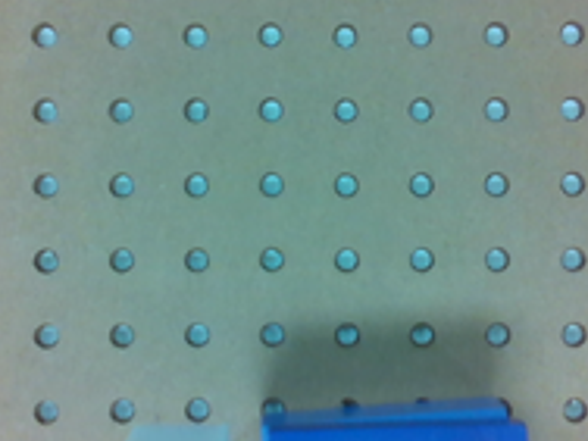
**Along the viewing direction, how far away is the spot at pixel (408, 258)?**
32.7 cm.

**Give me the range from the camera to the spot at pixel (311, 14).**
32.5 cm.

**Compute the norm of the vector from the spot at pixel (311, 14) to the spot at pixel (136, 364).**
13.3 cm.

